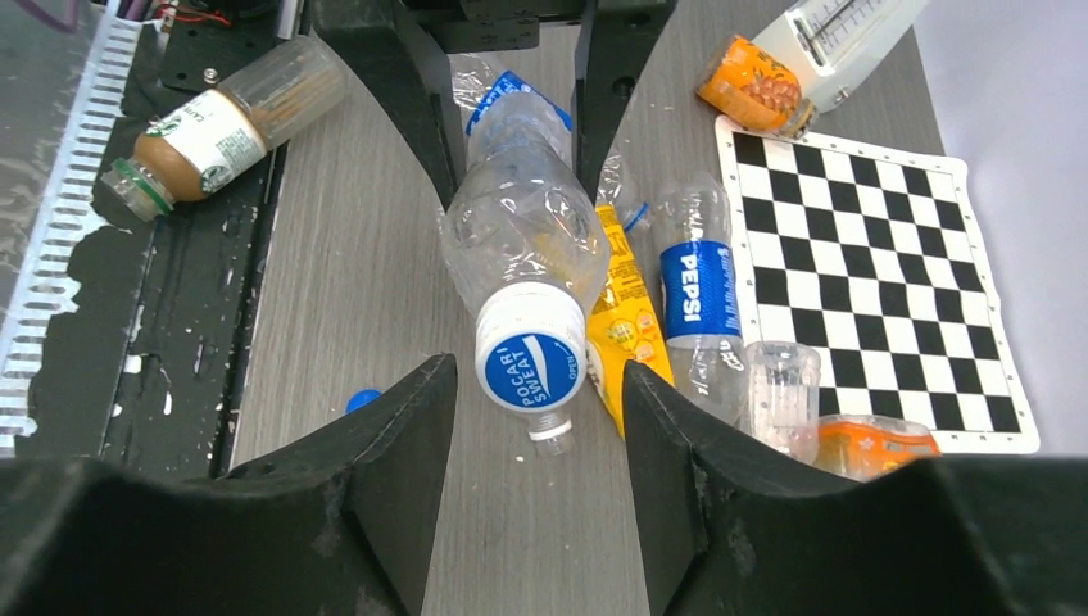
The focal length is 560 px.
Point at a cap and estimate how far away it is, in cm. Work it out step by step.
Location: (530, 321)
Opposite edges: (531, 282), (531, 412)
Apparent span = 412 − 282 = 130 px
Physical span ≈ 3.5 cm
Distance from the camera = focal length × physical span ÷ apparent span = 560 × 3.5 ÷ 130 = 15.1 cm
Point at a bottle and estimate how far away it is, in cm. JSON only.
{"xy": [194, 150], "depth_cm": 35.4}
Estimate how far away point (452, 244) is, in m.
0.188
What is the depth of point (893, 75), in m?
0.671
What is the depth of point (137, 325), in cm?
35.7
